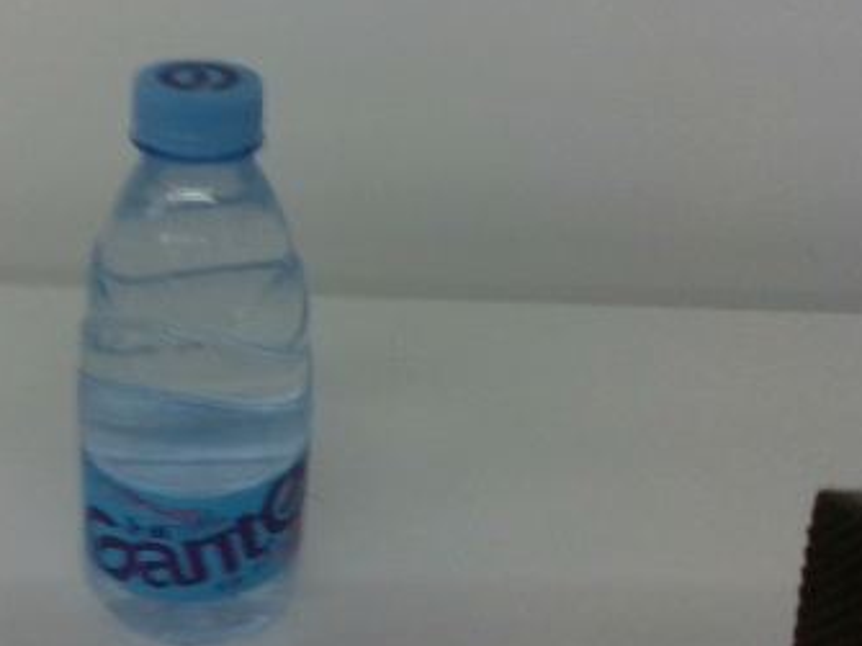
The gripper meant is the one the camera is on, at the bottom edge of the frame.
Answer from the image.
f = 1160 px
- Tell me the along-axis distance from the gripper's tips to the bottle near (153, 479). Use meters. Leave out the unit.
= 0.160
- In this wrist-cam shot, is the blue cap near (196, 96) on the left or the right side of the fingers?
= left
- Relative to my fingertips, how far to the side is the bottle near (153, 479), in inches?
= 1.7 to the left
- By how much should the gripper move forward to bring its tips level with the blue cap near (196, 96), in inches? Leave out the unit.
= 5.9
